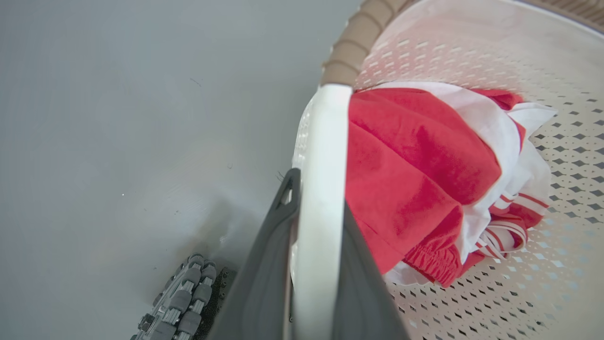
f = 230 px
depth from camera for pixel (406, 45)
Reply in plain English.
Around 127 mm.

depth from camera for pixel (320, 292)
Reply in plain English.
Around 61 mm.

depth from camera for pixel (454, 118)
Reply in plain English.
Around 153 mm.

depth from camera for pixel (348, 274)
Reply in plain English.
Around 61 mm.

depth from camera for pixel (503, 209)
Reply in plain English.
Around 218 mm.

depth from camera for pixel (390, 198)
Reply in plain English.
Around 141 mm.

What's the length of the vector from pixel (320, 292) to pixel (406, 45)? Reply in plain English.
Somewhere around 131 mm.

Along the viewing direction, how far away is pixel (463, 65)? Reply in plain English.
150 mm, roughly.

